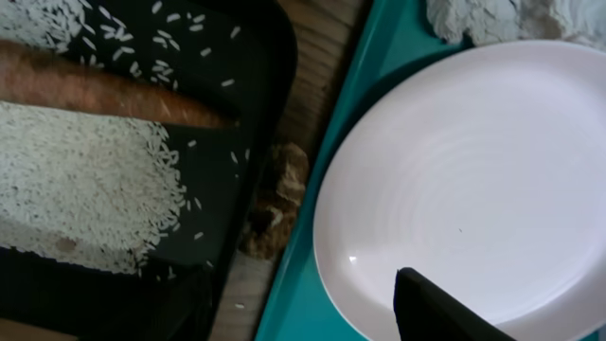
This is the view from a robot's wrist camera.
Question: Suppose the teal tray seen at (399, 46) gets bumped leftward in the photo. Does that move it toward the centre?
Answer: yes

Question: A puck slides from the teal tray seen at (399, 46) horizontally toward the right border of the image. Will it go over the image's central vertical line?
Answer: no

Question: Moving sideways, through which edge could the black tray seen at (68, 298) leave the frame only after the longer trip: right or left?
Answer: right

